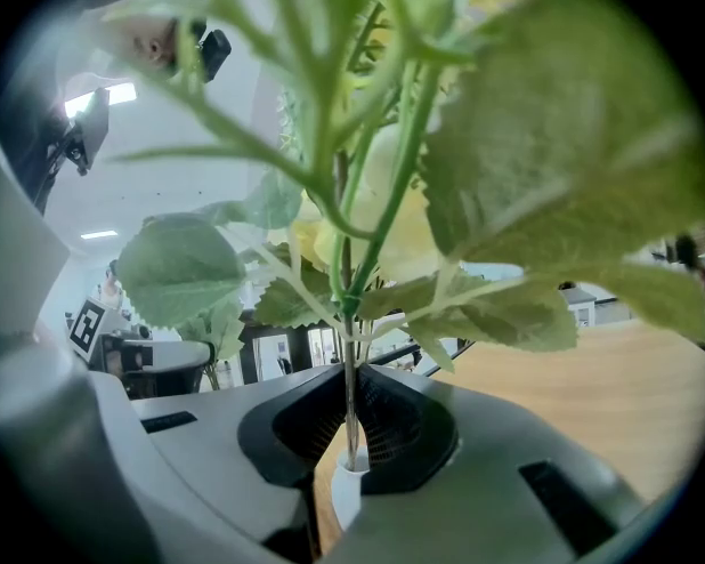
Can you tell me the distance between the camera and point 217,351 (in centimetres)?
15.1

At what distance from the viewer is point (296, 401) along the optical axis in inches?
2.44

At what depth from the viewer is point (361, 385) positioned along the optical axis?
91 mm

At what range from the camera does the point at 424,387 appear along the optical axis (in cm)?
7.0

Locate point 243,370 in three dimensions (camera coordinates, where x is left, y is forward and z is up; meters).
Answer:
(0.284, 0.379, -0.233)

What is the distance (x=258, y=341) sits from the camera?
0.413 meters

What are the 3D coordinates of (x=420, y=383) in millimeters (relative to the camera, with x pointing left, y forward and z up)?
(-33, 74, -49)

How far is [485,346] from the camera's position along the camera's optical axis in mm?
565

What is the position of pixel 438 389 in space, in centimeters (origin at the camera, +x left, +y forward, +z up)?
(-3.9, 6.6, -4.9)

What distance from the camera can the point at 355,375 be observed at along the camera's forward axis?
0.309 ft

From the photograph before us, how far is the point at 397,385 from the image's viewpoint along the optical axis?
7.4cm

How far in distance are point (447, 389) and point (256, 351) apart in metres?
0.469

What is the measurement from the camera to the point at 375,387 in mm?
79
